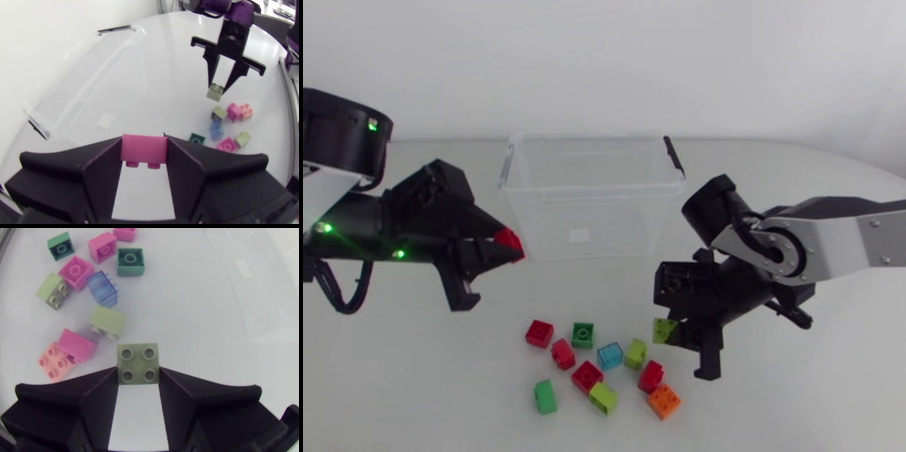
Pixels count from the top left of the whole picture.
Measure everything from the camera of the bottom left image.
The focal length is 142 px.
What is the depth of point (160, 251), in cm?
18.2
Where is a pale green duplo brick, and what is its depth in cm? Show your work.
Pixel: (139, 364)
Opposite edges: (137, 343), (138, 384)
Apparent span = √((138 − 137)² + (384 − 343)²) = 41 px
Actual span ≈ 3.0 cm
Distance from the camera = focal length × actual span / apparent span = 142 × 3.0 / 41 = 10.4 cm
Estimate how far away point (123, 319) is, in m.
0.126
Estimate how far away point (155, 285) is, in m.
0.170
